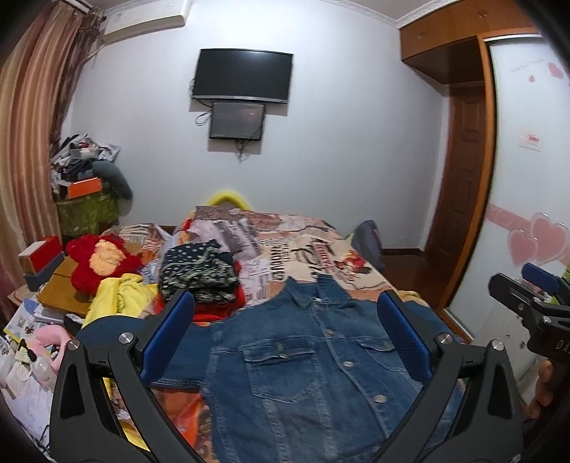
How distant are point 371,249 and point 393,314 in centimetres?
180.0

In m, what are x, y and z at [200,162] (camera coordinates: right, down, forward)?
(-0.652, -0.520, 1.540)

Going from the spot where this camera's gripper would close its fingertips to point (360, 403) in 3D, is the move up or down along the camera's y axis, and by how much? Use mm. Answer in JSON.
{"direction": "down", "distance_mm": 199}

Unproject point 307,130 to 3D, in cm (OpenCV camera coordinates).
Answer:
(17.2, -78.3, 159.1)

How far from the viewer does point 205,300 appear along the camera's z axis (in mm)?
484

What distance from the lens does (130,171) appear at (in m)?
1.431

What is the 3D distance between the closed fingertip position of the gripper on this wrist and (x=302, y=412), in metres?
0.219

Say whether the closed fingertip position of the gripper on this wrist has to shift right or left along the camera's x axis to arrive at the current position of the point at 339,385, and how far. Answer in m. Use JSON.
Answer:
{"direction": "right", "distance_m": 0.080}

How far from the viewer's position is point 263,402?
231 millimetres

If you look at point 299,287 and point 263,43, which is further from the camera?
point 263,43

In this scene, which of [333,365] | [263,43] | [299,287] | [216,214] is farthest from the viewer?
[263,43]

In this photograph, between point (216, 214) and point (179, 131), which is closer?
point (216, 214)

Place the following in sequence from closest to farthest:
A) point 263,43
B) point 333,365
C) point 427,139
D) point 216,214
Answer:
point 333,365 → point 216,214 → point 263,43 → point 427,139

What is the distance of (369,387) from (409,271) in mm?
1981

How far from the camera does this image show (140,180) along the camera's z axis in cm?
148.0

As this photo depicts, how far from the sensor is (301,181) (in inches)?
68.42

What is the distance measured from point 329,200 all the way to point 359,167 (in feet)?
1.315

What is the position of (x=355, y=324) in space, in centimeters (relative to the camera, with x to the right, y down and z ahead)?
(16.3, 22.3, 46.0)

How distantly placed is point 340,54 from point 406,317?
80.32 inches

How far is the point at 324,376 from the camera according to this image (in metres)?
0.281

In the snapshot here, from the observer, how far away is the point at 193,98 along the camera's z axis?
1298 mm

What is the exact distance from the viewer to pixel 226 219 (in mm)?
904

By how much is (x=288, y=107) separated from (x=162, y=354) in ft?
5.716

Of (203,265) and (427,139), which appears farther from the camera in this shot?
(427,139)

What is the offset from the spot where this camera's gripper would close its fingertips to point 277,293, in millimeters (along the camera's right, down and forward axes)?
(-20, 123, 397)

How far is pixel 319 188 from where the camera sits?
178.7 centimetres

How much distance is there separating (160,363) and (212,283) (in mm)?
439
